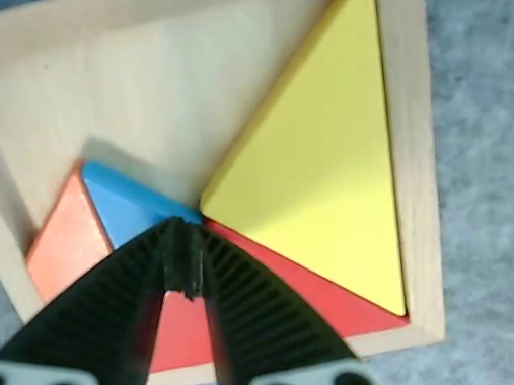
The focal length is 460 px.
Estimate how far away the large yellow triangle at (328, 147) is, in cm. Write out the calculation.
Actual size ≈ 4.0 cm
Opposite edges: (227, 158), (389, 142)
Size in the image = √((389 - 227)² + (158 - 142)²) = 163 px
Depth = focal length × actual size / size in the image = 460 × 4.0 / 163 = 11.3 cm
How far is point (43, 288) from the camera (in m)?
0.13
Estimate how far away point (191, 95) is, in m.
0.11
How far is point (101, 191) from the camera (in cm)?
11.6
